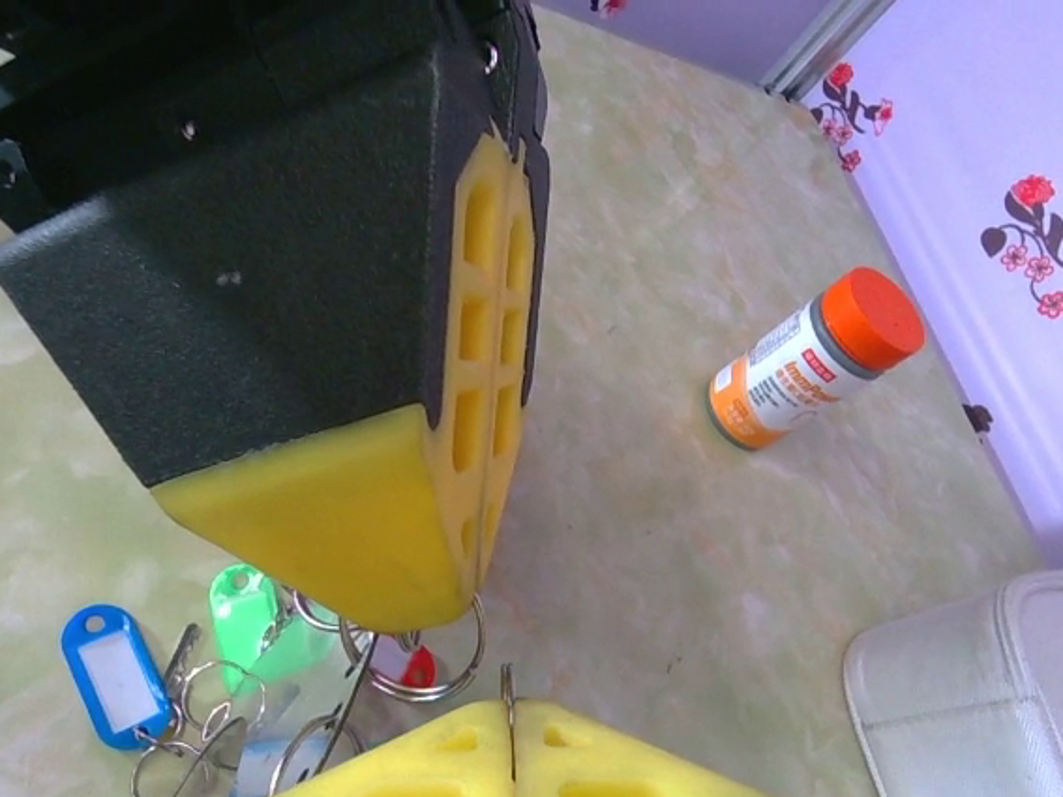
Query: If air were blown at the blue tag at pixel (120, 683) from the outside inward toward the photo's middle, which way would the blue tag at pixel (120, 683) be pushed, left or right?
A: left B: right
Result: B
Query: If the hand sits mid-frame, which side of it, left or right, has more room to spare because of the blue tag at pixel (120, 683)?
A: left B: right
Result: B
